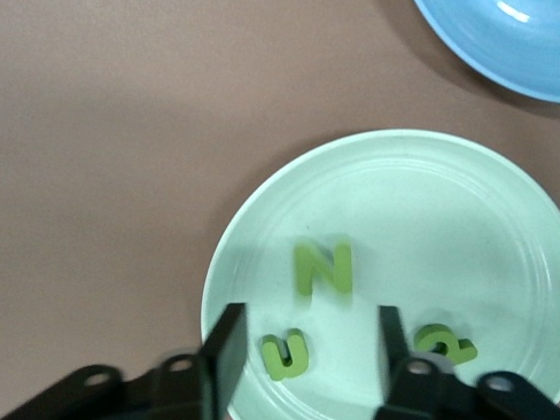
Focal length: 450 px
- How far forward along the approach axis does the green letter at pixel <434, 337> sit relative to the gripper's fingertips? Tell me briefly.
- Around 2.8 inches forward.
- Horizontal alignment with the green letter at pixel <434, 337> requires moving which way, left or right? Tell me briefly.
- Right, no doubt.
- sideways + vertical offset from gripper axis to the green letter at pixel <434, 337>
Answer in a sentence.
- The gripper should go 2.4 inches right and 1.3 inches down.
